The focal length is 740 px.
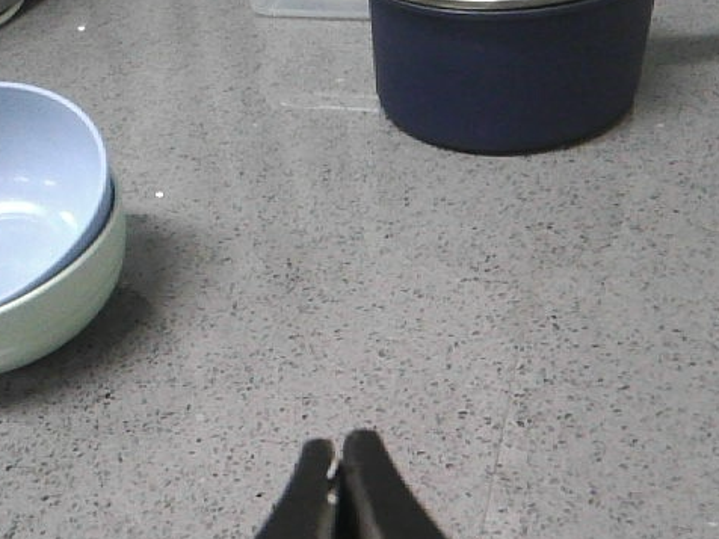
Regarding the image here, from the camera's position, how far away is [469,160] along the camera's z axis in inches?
16.62

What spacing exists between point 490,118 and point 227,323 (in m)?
0.18

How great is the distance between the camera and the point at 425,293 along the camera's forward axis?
0.34 metres

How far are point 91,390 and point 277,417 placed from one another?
85 mm

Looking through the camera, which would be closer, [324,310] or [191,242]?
[324,310]

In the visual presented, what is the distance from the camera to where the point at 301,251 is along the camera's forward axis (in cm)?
37.6

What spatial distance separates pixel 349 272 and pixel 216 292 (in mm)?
65

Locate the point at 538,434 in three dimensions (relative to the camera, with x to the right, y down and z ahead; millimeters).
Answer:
(67, 62, 282)

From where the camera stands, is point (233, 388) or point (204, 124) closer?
point (233, 388)

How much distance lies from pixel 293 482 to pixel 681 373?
0.795 feet

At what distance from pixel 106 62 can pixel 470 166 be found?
0.31m

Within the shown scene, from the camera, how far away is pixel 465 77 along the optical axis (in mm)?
396

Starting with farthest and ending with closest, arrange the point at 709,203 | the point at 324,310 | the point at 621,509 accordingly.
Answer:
1. the point at 709,203
2. the point at 324,310
3. the point at 621,509

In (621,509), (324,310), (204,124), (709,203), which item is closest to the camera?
(621,509)

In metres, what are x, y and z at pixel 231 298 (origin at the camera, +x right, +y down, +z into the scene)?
(-0.061, 0.014, 0.354)

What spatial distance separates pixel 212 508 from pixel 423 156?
0.24 m

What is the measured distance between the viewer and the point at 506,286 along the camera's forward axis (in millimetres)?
343

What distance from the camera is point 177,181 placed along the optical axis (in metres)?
0.44

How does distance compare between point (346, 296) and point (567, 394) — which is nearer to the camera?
point (567, 394)

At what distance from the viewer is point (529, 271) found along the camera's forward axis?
0.35 m

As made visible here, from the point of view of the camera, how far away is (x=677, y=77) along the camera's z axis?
0.47 m

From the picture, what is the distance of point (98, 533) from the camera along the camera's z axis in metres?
0.27

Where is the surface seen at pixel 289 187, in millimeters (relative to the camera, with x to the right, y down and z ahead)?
(-40, -46, 419)
